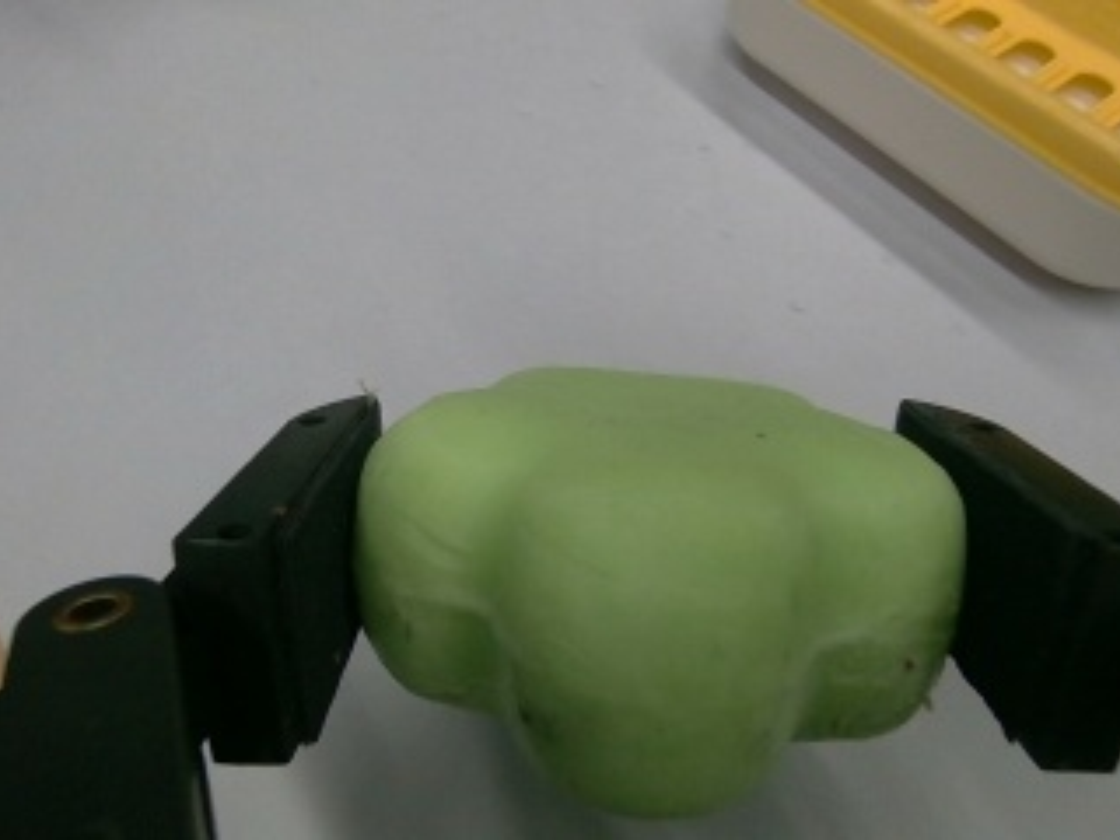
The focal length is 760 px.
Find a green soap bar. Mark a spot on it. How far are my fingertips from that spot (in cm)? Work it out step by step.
Where the fingertips would meet: pixel (629, 464), depth: about 11.2 cm
Green soap bar: pixel (659, 554), depth: about 6.3 cm
Forward = object depth - fingertip depth = 6.3 - 11.2 = -4.9 cm
Right of the fingertips: about -0.1 cm
Down from the fingertips: about 0.5 cm
Distance = sqrt(forward^2 + right^2 + down^2) = sqrt((-4.9)^2 + (-0.1)^2 + 0.5^2) = 4.9 cm
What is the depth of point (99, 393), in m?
0.15
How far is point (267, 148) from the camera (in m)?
0.19
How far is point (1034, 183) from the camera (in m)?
0.15
